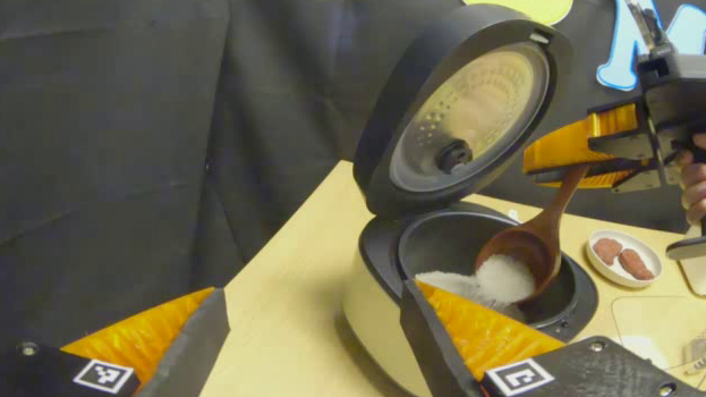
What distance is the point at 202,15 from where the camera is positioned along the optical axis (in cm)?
69.4

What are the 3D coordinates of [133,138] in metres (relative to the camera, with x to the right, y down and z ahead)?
(-0.480, -0.130, 0.677)

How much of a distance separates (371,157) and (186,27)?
2.128ft

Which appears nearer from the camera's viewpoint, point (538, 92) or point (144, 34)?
point (538, 92)

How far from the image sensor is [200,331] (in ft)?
0.37

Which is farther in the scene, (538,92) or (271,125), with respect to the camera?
(271,125)

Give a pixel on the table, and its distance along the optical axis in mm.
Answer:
[291,393], 361 mm

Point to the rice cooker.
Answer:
[462,280]

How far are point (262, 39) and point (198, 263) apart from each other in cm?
78.4

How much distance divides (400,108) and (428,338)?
229 millimetres

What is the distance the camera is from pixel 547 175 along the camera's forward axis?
333 mm

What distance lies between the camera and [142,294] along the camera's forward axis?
2.763 ft

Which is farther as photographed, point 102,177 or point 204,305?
point 102,177

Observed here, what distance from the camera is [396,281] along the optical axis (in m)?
0.35

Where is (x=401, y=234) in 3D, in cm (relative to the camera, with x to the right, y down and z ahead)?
(5.5, 4.7, 41.0)

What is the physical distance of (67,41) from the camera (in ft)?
1.47

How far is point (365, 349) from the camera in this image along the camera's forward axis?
43.8 cm

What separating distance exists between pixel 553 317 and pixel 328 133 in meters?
0.77

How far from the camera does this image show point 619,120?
23.8 centimetres

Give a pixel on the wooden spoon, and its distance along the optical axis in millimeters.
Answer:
(530, 246), 334 millimeters
